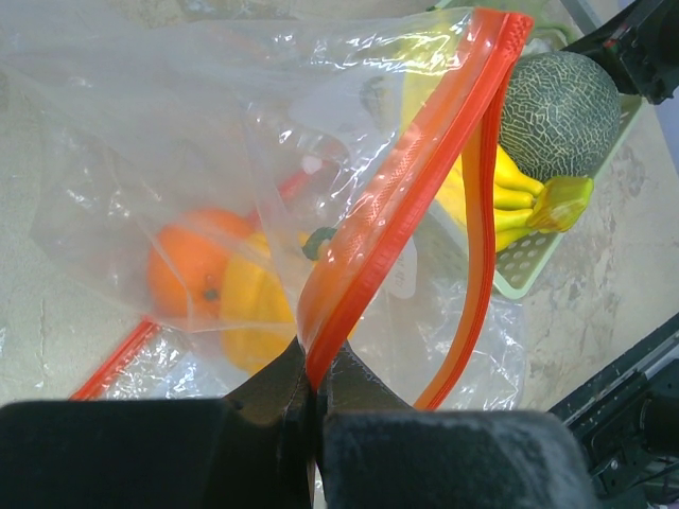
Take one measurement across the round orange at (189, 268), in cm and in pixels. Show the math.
Real size ≈ 8.1 cm
Endpoints: (171, 316), (214, 208)
Apparent size = sqrt((214 - 171)^2 + (316 - 208)^2) = 116 px
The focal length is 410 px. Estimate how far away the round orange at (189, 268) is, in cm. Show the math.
Distance = focal length * real size / apparent size = 410 * 8.1 / 116 = 28.6 cm
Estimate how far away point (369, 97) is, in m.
0.31
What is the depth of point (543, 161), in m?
0.34
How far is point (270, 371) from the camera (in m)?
0.09
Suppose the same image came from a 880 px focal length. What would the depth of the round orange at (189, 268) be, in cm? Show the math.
Distance = focal length * real size / apparent size = 880 * 8.1 / 116 = 61.4 cm
